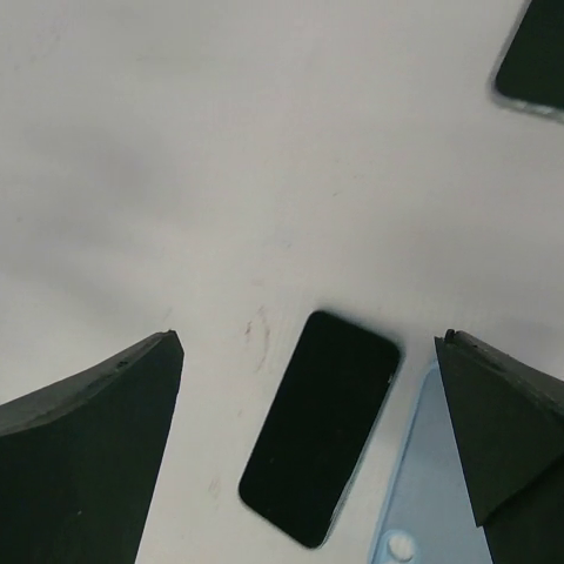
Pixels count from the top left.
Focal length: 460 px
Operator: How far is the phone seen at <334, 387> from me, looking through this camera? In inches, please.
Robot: Maybe 11.5 in.
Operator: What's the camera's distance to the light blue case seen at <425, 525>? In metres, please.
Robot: 0.259 m from the camera.
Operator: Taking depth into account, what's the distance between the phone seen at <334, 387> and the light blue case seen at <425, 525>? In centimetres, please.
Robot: ~9.4 cm
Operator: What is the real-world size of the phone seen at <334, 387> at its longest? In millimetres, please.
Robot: 142 mm or so.
